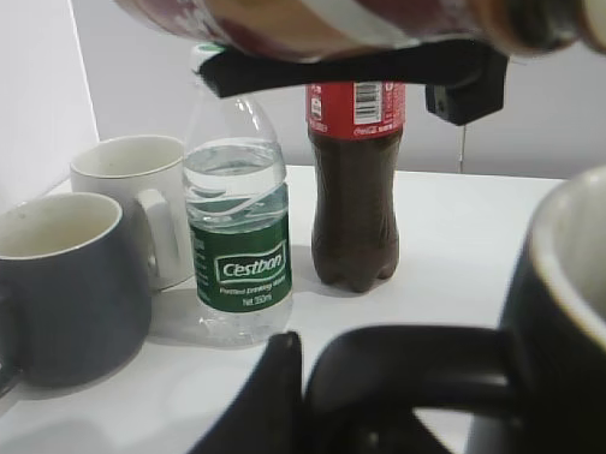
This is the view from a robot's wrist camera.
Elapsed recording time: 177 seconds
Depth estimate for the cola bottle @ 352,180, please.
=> The cola bottle @ 352,180 sits about 37.9 centimetres away.
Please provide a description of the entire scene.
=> A white mug, a dark-grey mug, a bottle of water with a green label and a bottle of dark cola with a red label stand on a white surface. Dark gripper parts appear in the foreground, along with a blurred reddish and pale object at the top and a pale object at the right edge. The background is a plain, light-coloured wall or panel.
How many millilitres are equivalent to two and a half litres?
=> Two and a half litres are equivalent to 2,500 millilitres.
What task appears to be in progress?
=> A gripper appears to be handling an object above a table with drinks and mugs.
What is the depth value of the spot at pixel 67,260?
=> It's about 30.4 centimetres away.
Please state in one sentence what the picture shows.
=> The picture shows a close view of mugs and drink bottles on a white surface, with dark gripper parts and blurred objects in the foreground.
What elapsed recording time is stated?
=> The stated elapsed recording time is 177 seconds.
